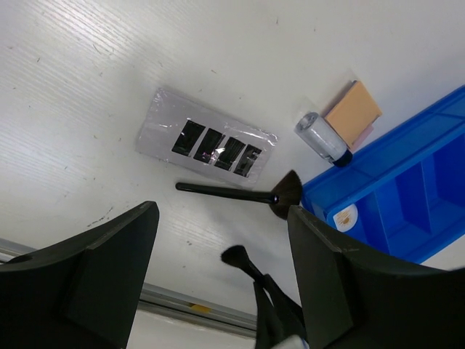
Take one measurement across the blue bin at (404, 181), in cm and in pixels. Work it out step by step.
Real size ≈ 20.8 cm
Edge pixels: (379, 138), (446, 245)
Size in pixels = sqrt((446 - 379)^2 + (245 - 138)^2) = 126 px
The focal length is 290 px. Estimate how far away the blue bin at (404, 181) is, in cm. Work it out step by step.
Depth = focal length * real size / size in pixels = 290 * 20.8 / 126 = 47.9 cm
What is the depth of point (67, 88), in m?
0.296
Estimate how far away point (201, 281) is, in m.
0.441
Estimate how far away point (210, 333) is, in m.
0.481
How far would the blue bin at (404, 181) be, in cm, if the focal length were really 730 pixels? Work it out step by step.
Depth = focal length * real size / size in pixels = 730 * 20.8 / 126 = 120.5 cm
